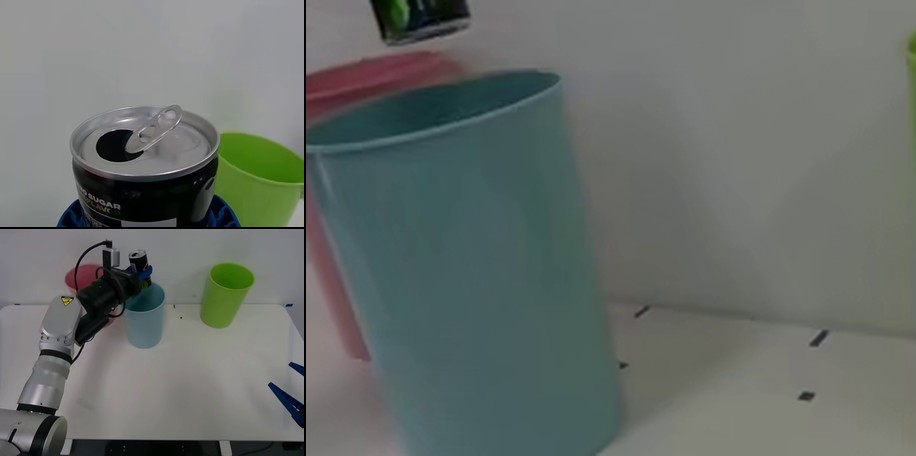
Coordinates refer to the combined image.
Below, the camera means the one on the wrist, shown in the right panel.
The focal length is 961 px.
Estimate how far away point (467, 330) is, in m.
0.527
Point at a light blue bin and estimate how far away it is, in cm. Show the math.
Pixel: (470, 282)
Endpoints: (356, 310), (594, 261)
Apparent span = sqrt((594 - 356)^2 + (310 - 261)^2) = 243 px
Physical span: about 13.9 cm
Depth = focal length * physical span / apparent span = 961 * 13.9 / 243 = 55.0 cm
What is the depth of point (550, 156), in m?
0.517
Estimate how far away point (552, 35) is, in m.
0.680
